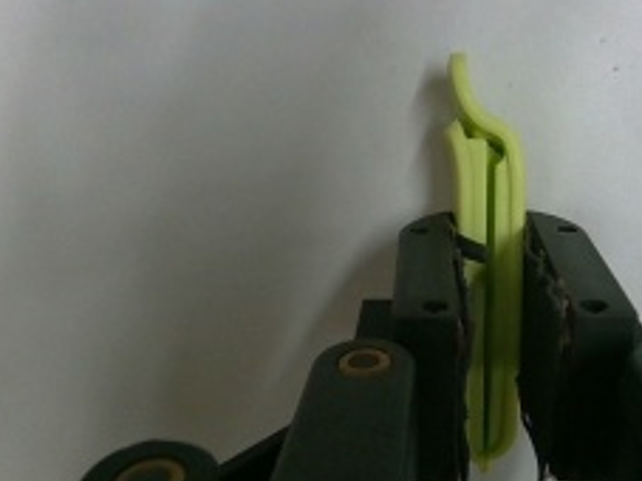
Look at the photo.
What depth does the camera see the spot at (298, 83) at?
112 millimetres
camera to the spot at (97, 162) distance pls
120 millimetres
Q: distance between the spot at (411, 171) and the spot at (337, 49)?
25 millimetres
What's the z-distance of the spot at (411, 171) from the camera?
109 millimetres
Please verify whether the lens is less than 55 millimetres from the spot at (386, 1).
No
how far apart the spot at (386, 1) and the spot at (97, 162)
60 millimetres
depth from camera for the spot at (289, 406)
116 millimetres
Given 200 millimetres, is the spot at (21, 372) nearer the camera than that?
Yes
